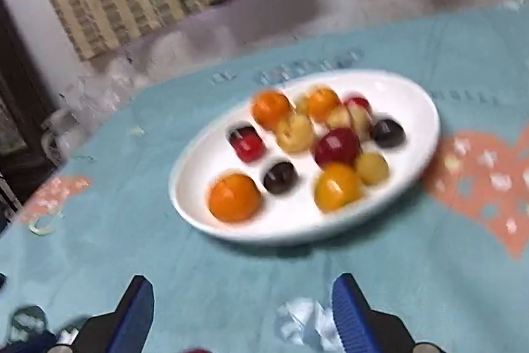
From the viewpoint of the camera, is the tan round fruit at (294, 131) to the right or left of the plate at (188, 177)?
A) left B) right
-> B
Is the tan round fruit at (294, 131) less wide than 90 millimeters?
A) Yes B) No
-> A
